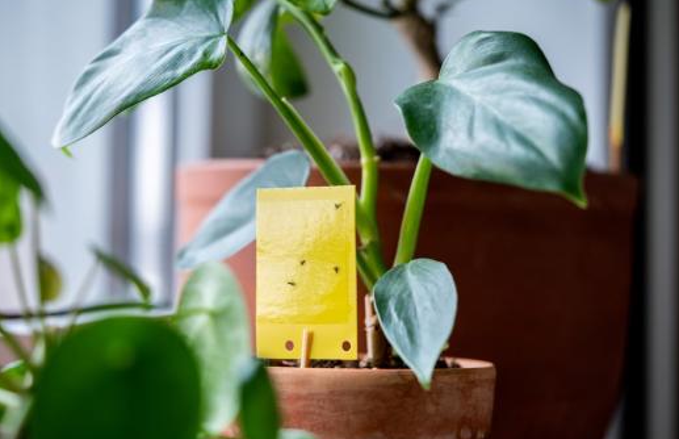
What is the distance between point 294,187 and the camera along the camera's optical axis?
774 mm

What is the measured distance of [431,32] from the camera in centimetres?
112

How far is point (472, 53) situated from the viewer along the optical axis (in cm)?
66

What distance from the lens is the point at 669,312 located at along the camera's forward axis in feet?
4.58

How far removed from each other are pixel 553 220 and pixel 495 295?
100 mm

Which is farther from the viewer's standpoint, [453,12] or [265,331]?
[453,12]

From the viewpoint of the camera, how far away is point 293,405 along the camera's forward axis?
0.70 meters

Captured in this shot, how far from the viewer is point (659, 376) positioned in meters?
1.41

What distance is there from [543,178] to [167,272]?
1114 millimetres

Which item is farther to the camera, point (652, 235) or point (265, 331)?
point (652, 235)

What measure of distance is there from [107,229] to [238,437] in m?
0.85

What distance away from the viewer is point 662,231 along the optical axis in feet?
4.61

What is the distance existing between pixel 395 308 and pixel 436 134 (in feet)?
0.37

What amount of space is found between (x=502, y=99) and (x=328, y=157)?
225mm

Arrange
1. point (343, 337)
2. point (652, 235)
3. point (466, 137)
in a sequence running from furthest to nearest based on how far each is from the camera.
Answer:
point (652, 235) → point (343, 337) → point (466, 137)

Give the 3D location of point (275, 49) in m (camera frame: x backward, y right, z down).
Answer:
(-1.11, -0.07, -0.19)

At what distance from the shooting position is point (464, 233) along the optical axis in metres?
0.98

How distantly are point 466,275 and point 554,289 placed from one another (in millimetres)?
101

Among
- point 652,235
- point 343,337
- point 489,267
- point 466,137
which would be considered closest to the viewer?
point 466,137

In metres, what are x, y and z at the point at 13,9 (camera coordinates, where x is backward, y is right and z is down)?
(-1.31, -0.42, -0.27)

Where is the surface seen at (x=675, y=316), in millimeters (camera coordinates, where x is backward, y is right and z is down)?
(-1391, 462, 133)

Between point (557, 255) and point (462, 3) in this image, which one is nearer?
point (557, 255)

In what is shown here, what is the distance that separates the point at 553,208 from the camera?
1.02m
